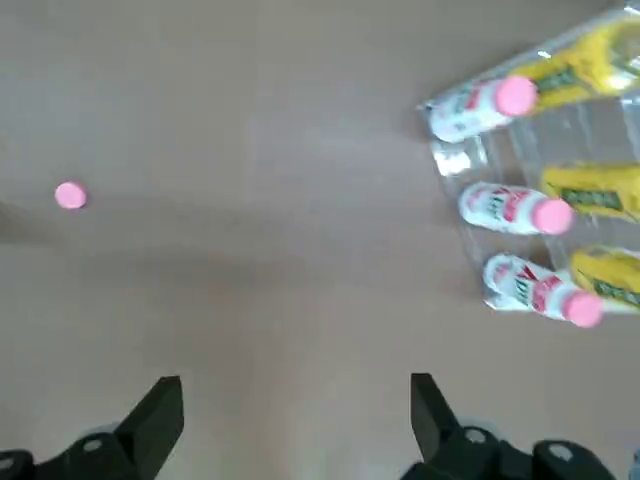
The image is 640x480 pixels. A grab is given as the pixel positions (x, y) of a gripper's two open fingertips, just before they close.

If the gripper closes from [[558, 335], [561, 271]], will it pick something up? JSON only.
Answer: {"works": true}

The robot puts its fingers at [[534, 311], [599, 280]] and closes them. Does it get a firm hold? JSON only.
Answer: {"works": true}

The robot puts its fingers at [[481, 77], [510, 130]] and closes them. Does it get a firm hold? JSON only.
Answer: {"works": true}

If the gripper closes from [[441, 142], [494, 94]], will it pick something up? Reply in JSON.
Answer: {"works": false, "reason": "finger_hits_object"}

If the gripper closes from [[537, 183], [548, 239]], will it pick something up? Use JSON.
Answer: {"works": true}

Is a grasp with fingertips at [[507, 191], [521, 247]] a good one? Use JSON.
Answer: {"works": false, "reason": "slips"}

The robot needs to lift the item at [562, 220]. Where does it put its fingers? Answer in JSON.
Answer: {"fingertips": [[538, 238], [540, 186]]}

